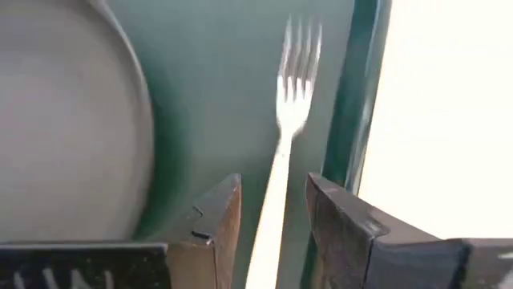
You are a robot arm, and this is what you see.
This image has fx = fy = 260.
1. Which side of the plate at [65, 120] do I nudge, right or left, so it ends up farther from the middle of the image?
right
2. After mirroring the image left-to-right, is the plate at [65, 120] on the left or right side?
right
